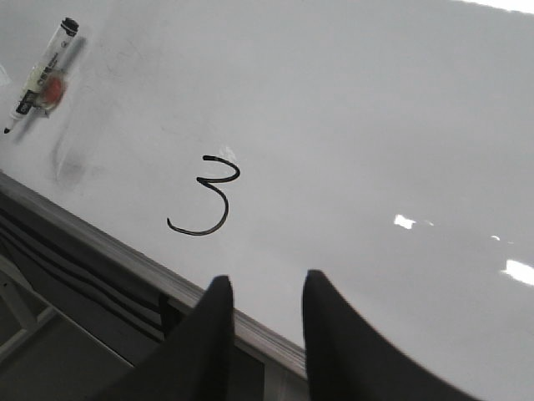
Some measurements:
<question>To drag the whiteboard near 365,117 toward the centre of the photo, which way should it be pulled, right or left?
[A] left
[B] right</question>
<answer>[A]</answer>
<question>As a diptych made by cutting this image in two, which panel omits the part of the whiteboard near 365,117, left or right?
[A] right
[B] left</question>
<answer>[B]</answer>
